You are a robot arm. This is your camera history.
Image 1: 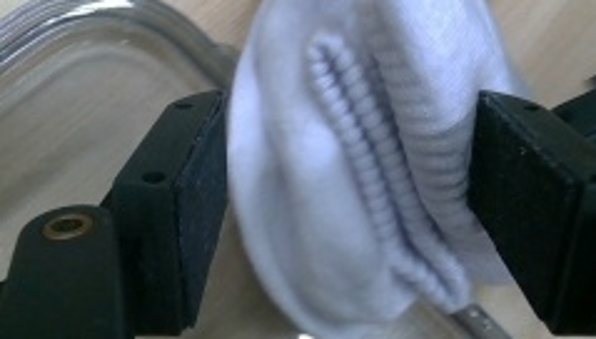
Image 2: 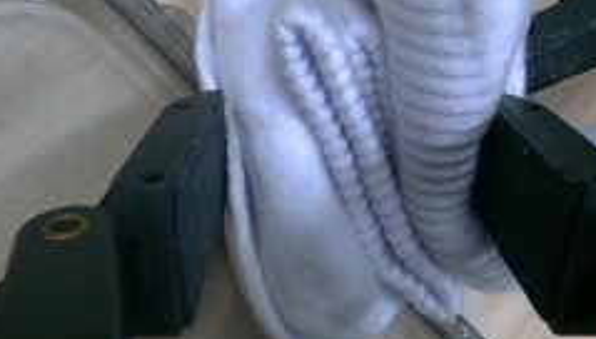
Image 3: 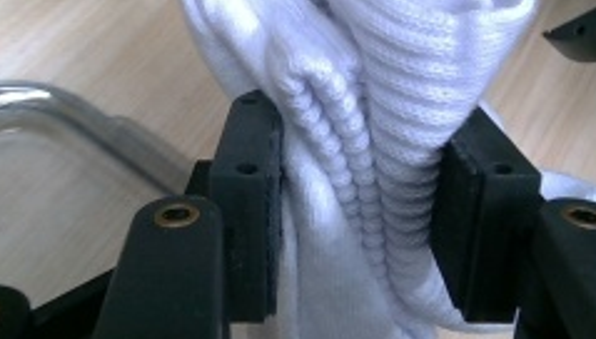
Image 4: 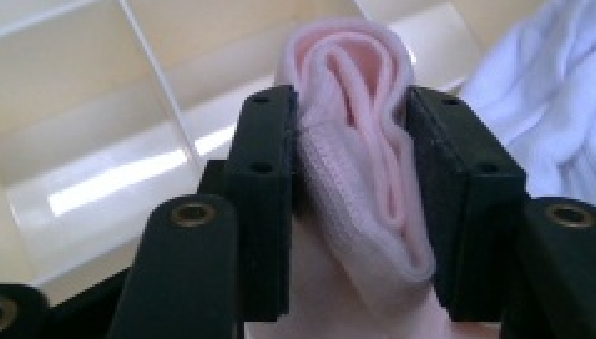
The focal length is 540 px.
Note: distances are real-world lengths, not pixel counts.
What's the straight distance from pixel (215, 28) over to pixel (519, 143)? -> 11 cm
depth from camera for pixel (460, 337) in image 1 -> 15 cm
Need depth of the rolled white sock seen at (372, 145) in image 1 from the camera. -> 9 cm
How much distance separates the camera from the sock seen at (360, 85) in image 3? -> 9 cm
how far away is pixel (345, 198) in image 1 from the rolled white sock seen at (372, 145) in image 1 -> 1 cm
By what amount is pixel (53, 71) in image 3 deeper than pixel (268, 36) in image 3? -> 6 cm
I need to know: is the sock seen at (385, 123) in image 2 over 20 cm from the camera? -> No
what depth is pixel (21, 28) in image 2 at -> 11 cm
